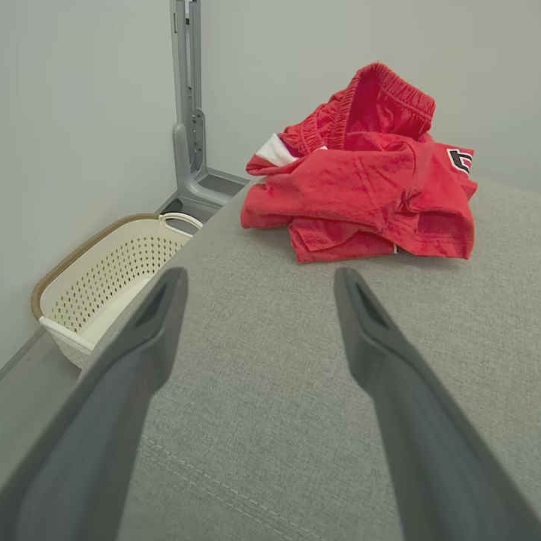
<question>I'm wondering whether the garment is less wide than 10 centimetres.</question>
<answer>no</answer>
